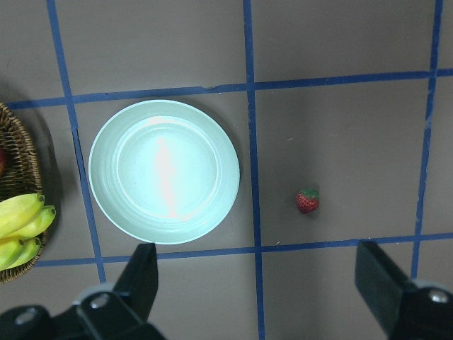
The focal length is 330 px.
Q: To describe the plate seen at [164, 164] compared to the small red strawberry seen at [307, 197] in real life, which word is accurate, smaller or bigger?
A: bigger
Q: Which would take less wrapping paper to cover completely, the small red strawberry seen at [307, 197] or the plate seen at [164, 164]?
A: the small red strawberry
